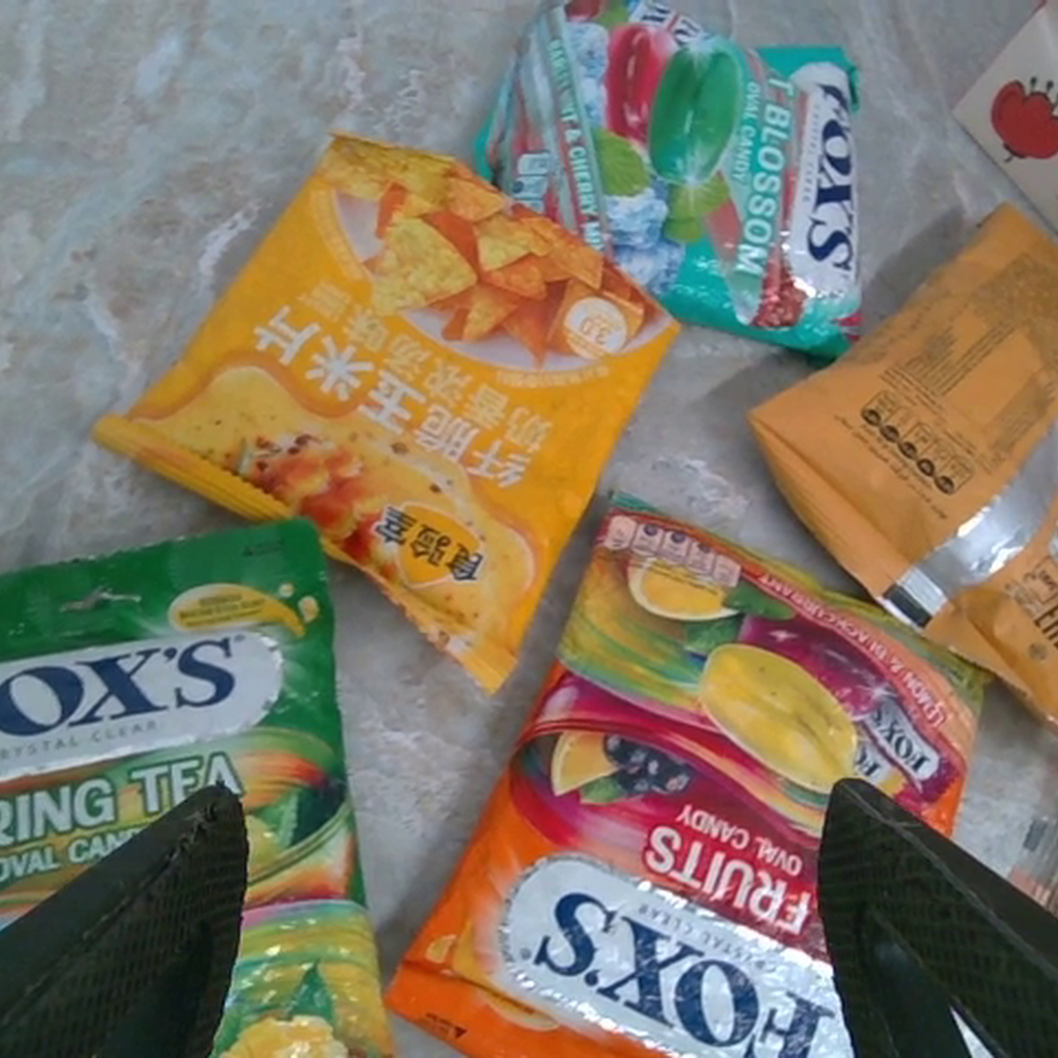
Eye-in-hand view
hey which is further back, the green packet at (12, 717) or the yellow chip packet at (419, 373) The yellow chip packet is deeper.
